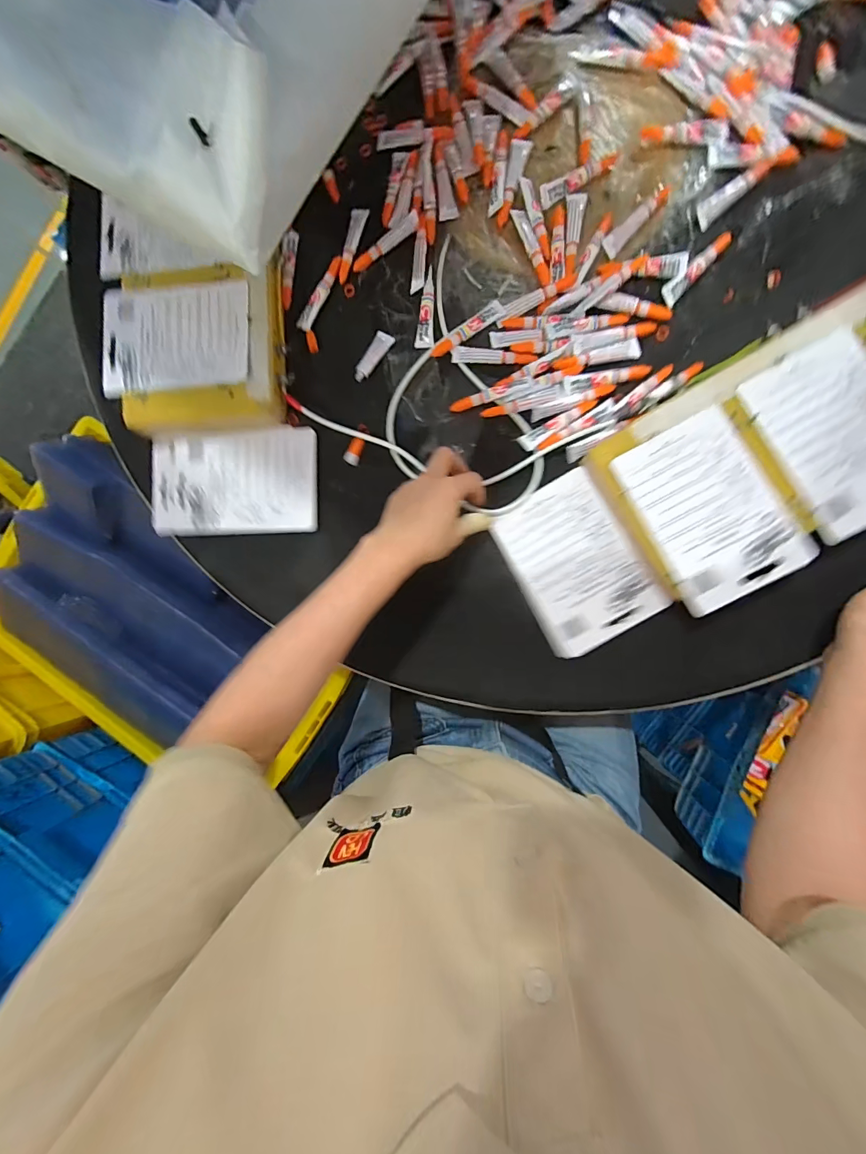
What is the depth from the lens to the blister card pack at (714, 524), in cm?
39.2
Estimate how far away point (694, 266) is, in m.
0.43
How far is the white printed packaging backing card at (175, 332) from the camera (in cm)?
46.3
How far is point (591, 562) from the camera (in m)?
0.42
